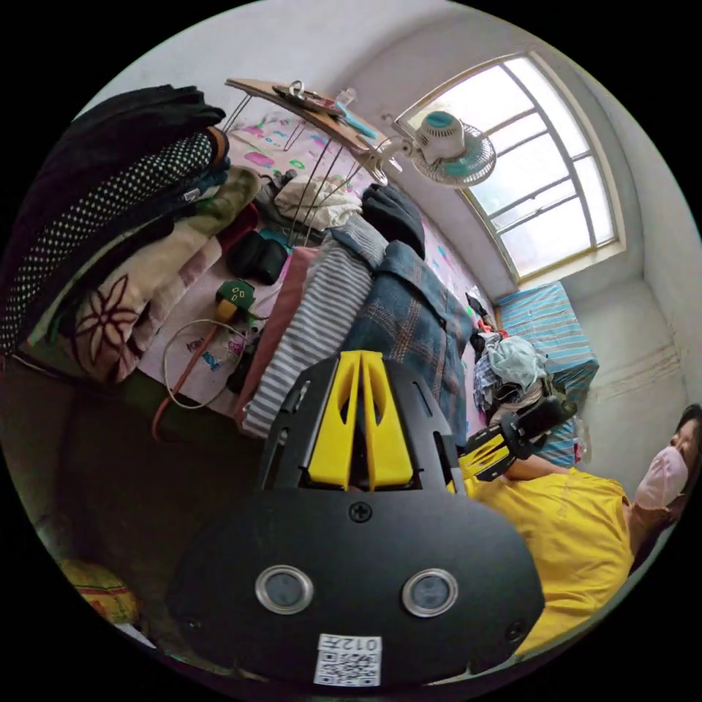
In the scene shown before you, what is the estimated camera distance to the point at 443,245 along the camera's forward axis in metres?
1.78

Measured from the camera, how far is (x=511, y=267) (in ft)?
6.80

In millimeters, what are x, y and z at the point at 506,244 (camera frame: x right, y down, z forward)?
(1923, -1432, 1939)

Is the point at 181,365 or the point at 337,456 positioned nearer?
the point at 337,456

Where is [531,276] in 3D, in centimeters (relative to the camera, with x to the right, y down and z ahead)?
(247.7, -113.3, 210.1)

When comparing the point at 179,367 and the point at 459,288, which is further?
the point at 459,288

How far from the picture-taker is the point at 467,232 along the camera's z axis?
1.88m

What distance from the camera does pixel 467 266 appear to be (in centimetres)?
212.2

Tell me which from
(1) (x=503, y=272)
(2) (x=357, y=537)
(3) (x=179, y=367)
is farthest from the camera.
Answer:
(1) (x=503, y=272)

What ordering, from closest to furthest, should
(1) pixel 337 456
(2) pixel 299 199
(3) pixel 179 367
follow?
(1) pixel 337 456
(3) pixel 179 367
(2) pixel 299 199

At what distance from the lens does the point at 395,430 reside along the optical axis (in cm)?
7.7

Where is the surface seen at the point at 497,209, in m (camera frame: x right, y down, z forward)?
(1.623, -1.682, 1.616)

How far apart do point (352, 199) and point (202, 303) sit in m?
0.71

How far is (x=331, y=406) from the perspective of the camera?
8.6cm

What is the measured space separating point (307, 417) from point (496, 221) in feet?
9.35

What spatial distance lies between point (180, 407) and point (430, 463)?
0.50 meters

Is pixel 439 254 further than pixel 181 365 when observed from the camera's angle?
Yes

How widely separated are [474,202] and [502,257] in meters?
0.75

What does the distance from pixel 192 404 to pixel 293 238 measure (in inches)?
24.78

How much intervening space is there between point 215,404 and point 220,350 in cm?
12.2

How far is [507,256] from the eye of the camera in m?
1.98

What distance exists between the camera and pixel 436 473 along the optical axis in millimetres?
61

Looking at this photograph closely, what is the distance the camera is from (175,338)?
0.35 meters
